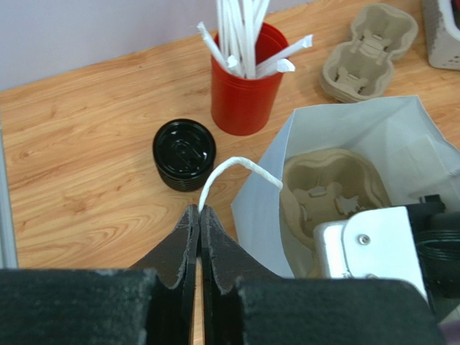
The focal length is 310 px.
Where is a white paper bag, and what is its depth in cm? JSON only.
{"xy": [380, 127], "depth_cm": 27.4}
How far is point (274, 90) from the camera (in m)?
0.45
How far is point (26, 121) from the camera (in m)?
0.56
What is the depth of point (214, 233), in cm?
10.4
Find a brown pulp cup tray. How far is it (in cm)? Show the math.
Pixel: (357, 70)
Endpoints: (348, 41), (393, 69)
Size in the image = √((393 - 348)² + (69 - 41)²) = 53 px
True size ≈ 8.6 cm
Depth = focal length × true size / size in the image = 310 × 8.6 / 53 = 50.3 cm
